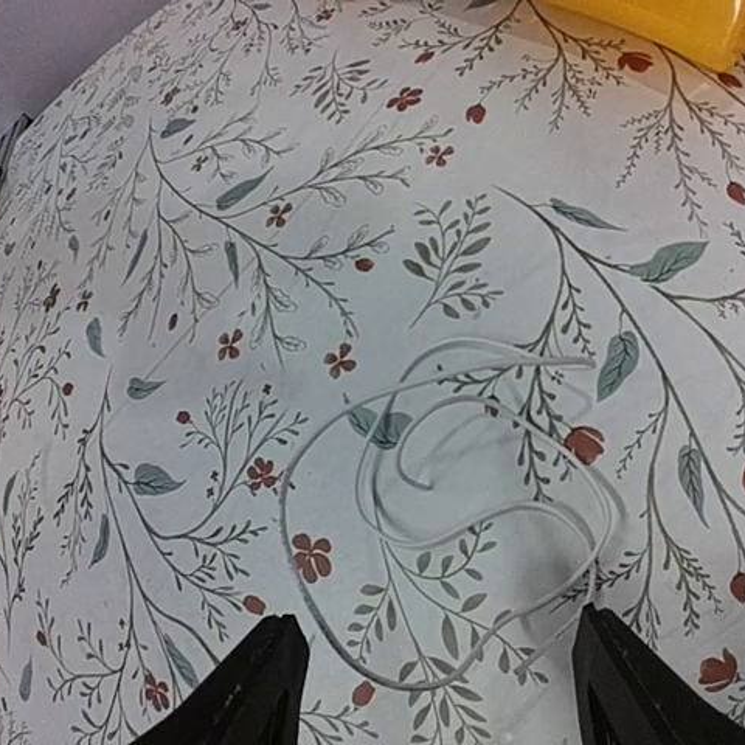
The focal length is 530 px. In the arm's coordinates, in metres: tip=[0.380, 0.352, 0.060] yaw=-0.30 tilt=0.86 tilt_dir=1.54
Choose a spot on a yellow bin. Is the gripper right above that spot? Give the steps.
Yellow bin: pixel (711, 31)
Spot straight below the gripper: (491, 615)
Offset right in the picture ≈ 0.102 m
Offset up in the picture ≈ 0.173 m
Picture right, in the arm's axes = (cos(yaw), sin(yaw)) = (cos(-0.30), sin(-0.30)) = (0.955, -0.296)
Picture up, in the arm's axes = (-sin(yaw), cos(yaw)) = (0.296, 0.955)
Move = offset right * picture right + offset up * picture up = 0.102 * (0.955, -0.296) + 0.173 * (0.296, 0.955) = (0.149, 0.135) m
Target = tip + move = (0.380, 0.352) + (0.149, 0.135) = (0.529, 0.487) m
Length of the move = sqrt(0.149^2 + 0.135^2) = 0.201 m
Lined up (within 0.02 m)? 0.201 >= 0.02, so no
